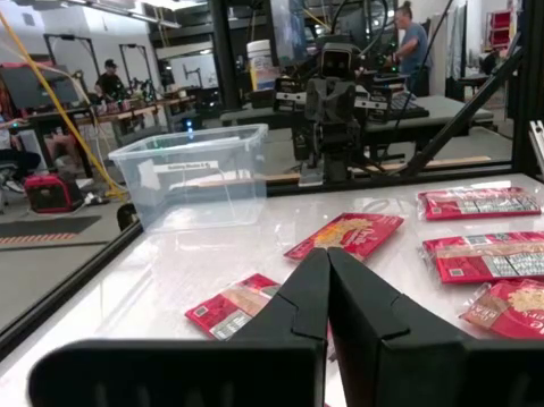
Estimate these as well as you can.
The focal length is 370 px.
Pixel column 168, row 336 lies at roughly 15.0 in from the camera.
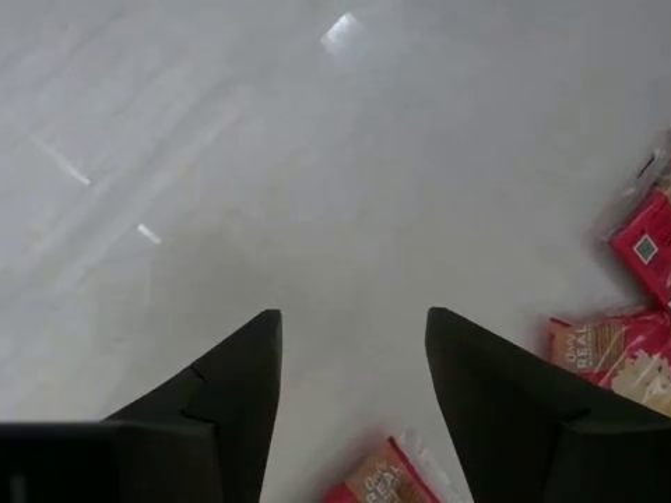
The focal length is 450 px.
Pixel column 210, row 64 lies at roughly 8.1 in from the camera.
